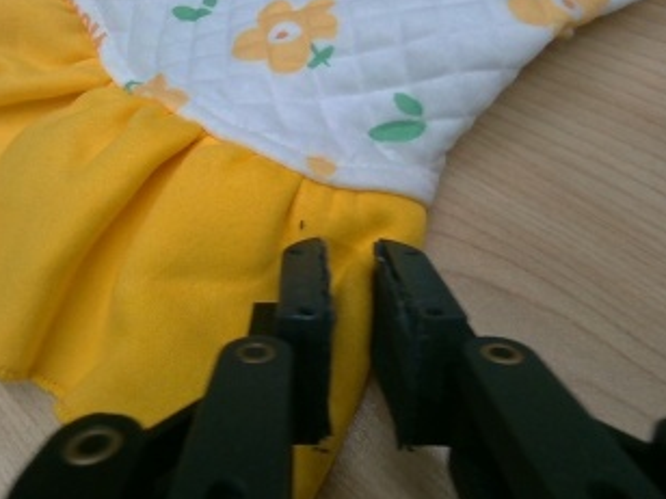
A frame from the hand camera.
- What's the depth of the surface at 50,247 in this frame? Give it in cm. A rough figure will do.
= 10
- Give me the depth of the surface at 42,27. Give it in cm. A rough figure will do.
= 14
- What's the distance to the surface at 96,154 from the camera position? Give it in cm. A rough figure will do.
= 11
